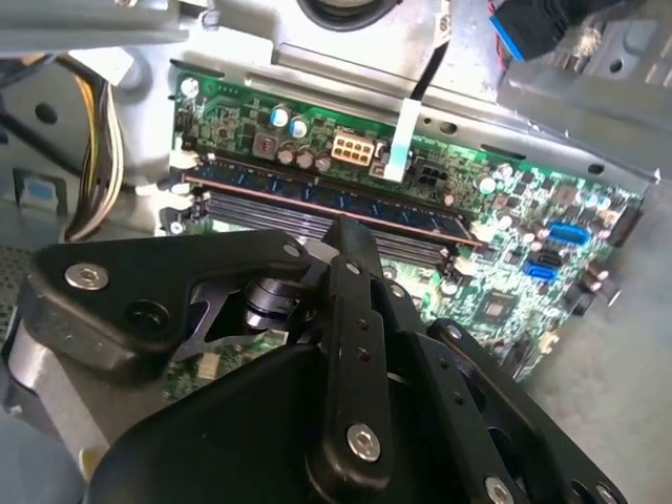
<question>farther from camera: the point at x=369, y=53 or the point at x=526, y=271?
(1) the point at x=369, y=53
(2) the point at x=526, y=271</question>
<answer>2</answer>
<question>Range to the point at x=298, y=17?
(1) 312 mm
(2) 190 mm</question>
<answer>2</answer>
<question>How far back from the lens is the point at x=400, y=245?
(1) 312 mm
(2) 219 mm</question>
<answer>2</answer>
<question>How far off is the point at x=477, y=358 from whoever took this picture?
(1) 42 mm
(2) 108 mm
(3) 26 mm
(4) 68 mm</question>
<answer>2</answer>
<question>Of the point at x=614, y=147 and the point at x=473, y=322, is the latter farther from the camera?
(1) No
(2) Yes</question>
<answer>2</answer>
<question>how far the point at x=614, y=147 from the point at x=473, y=322
(1) 238 mm
(2) 103 mm
(3) 156 mm</question>
<answer>3</answer>
